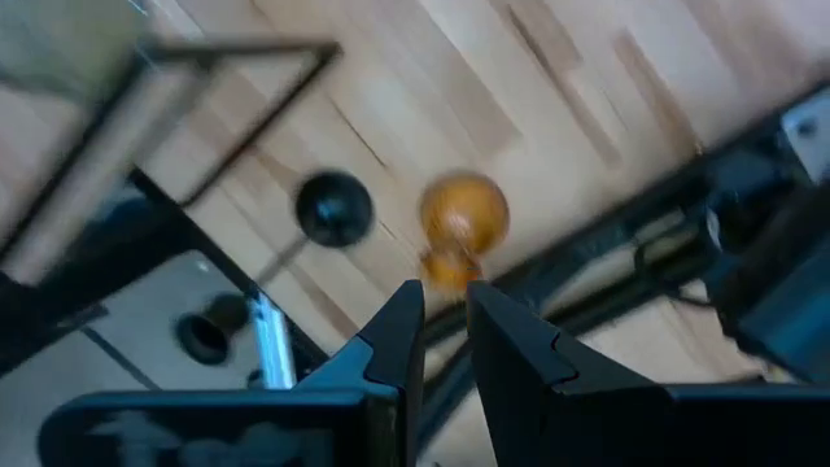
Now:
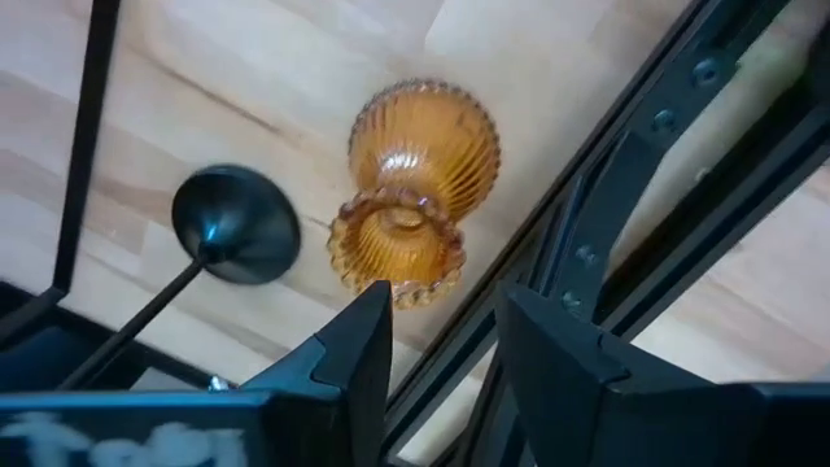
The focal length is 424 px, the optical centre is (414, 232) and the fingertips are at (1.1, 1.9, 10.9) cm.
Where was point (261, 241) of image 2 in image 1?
[350, 227]
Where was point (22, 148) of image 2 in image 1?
[219, 112]
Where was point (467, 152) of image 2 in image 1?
[487, 218]
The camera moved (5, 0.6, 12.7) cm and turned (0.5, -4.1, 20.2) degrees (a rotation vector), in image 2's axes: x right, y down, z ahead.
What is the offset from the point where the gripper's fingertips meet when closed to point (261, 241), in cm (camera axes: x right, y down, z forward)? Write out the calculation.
In image 1: (350, 227)
Lens distortion: small
Without the rotation = (350, 227) rotated by (-0.5, 4.1, -20.2) degrees = (383, 248)
Shift in x = 383 − 261 = 122 px
Pixels from centre = 383 − 414 = -31 px
Depth = (focal length × move right − pixels from centre × move ahead) / shift = (424 × 5 − (-31) × 12.7) / 122 = (2120 − (-393.7)) / 122 = 2513.7 / 122 = 20.6 cm
Right of the camera = (x − centre x) × depth / focal length = (261 − 414) × 20.6 / 424 = -7.4 cm
Down from the camera = (y − centre y) × depth / focal length = (241 − 232) × 20.6 / 424 = 0.4 cm
From the fingertips = (right, down, depth) − fingertips = (-7.4, 0.4, 20.6) − (1.1, 1.9, 10.9) = (-8.5, -1.5, 9.7) cm
Between the fingers? no
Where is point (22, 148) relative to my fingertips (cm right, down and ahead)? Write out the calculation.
In image 1: (219, 112)
Lens distortion: small
Without the rotation = (219, 112) rotated by (-0.5, 4.1, -20.2) degrees = (227, 187)
Shift in x = 227 − 22 = 205 px
Pixels from centre = 227 − 414 = -187 px
Depth = (focal length × move right − pixels from centre × move ahead) / shift = (424 × 5 − (-187) × 12.7) / 205 = (2120 − (-2374.9)) / 205 = 4494.9 / 205 = 21.9 cm
Right of the camera ≈ -20.5 cm
Down from the camera ≈ -4.4 cm
From the fingertips = (right, down, depth) − fingertips = (-20.5, -4.4, 21.9) − (1.1, 1.9, 10.9) = (-21.6, -6.3, 11.0) cm
Between the fingers? no
